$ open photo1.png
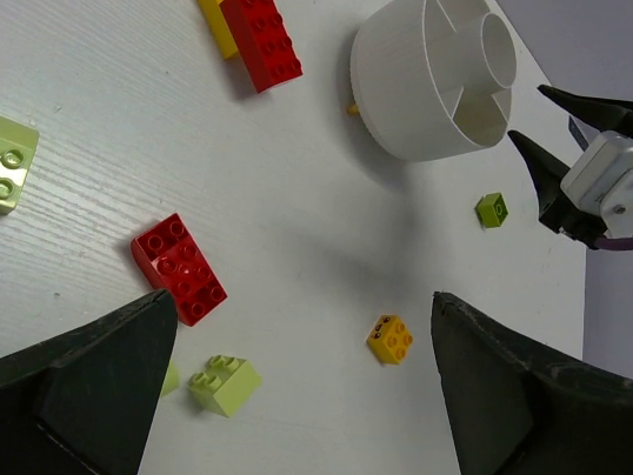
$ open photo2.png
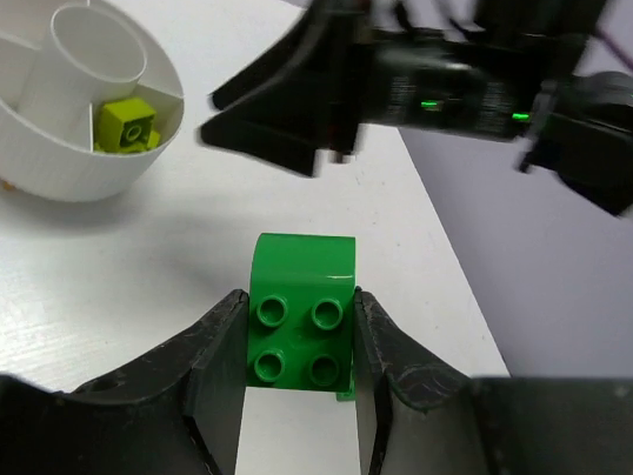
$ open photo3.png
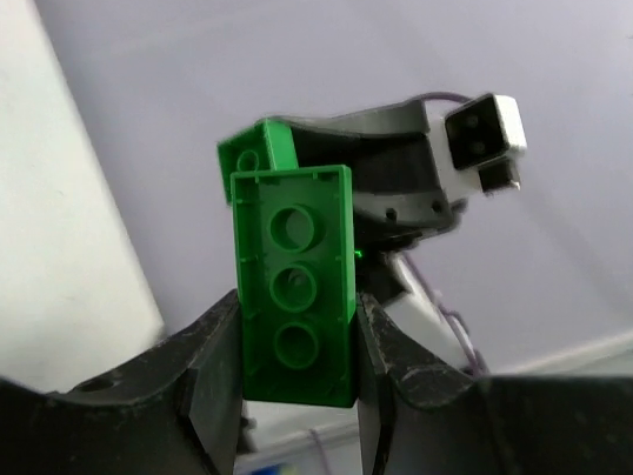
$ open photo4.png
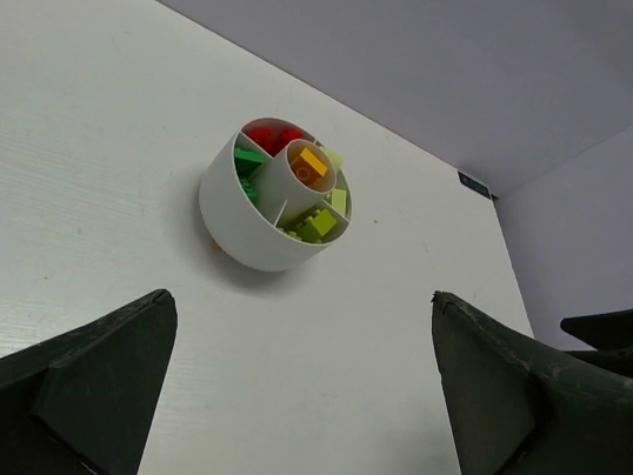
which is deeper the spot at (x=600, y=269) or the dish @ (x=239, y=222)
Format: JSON {"result": "spot at (x=600, y=269)"}
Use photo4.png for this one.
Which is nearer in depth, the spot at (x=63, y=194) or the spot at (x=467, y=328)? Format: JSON {"result": "spot at (x=467, y=328)"}
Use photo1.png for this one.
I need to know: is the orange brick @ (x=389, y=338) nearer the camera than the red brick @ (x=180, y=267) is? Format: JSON {"result": false}
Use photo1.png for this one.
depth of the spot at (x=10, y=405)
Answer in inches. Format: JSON {"result_in": 3}
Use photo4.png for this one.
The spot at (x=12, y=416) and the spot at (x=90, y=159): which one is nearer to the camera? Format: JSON {"result": "spot at (x=12, y=416)"}
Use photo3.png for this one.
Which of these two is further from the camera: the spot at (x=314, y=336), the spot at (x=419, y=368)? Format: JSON {"result": "spot at (x=314, y=336)"}
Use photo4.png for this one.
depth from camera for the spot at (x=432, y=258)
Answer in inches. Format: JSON {"result_in": 29}
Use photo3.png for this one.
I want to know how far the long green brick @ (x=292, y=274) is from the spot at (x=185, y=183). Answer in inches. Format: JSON {"result_in": 29}
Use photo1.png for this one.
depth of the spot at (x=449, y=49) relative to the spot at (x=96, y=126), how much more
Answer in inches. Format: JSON {"result_in": 4}
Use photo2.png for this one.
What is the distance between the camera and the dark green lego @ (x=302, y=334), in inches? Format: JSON {"result_in": 5}
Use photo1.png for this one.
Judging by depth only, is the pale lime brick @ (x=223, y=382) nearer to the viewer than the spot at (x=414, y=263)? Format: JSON {"result": true}
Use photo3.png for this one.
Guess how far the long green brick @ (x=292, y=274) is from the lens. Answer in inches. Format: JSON {"result_in": 5}
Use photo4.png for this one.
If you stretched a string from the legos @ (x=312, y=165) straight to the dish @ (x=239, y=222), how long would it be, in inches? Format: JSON {"result_in": 4}
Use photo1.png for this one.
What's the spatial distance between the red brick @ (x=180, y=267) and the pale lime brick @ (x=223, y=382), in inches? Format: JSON {"result_in": 3}
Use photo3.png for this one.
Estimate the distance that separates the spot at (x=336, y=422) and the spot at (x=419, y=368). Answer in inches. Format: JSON {"result_in": 36}
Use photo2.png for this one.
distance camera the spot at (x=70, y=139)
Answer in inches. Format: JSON {"result_in": 13}
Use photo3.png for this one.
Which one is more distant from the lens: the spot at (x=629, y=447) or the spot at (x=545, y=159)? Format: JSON {"result": "spot at (x=545, y=159)"}
